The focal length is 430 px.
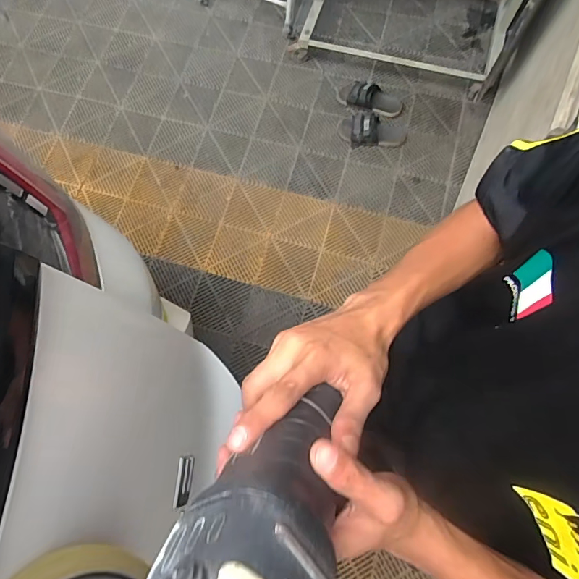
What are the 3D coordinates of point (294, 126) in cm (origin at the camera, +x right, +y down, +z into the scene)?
(1.9, -62.5, 160.5)

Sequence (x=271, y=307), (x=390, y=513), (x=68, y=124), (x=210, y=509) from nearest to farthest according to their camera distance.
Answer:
1. (x=210, y=509)
2. (x=390, y=513)
3. (x=271, y=307)
4. (x=68, y=124)

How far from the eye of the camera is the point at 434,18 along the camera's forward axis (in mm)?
1654

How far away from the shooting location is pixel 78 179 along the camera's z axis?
5.245 feet

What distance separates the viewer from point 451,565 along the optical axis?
0.325 meters

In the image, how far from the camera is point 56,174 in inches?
62.12

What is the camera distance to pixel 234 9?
5.644ft

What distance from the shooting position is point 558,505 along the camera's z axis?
0.935 ft

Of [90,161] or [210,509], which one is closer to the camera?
[210,509]

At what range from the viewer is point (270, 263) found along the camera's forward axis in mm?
1506

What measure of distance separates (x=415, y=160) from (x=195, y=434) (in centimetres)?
139.3

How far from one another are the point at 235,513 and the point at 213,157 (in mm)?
1553

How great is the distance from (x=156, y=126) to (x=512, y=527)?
1.706 meters

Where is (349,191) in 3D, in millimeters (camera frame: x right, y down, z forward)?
(215, -359, 1552)

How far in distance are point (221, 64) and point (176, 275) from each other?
0.902 metres

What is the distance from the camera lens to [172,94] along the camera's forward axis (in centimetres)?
168.9

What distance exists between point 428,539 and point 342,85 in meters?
1.625

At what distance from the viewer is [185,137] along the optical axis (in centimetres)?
163.6

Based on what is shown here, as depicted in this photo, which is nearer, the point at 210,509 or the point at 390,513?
the point at 210,509

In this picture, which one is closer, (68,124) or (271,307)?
(271,307)

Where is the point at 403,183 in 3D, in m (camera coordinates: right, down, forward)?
(0.407, -0.385, 1.543)

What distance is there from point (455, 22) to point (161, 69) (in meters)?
1.187

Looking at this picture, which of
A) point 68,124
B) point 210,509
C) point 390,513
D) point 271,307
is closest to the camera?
point 210,509
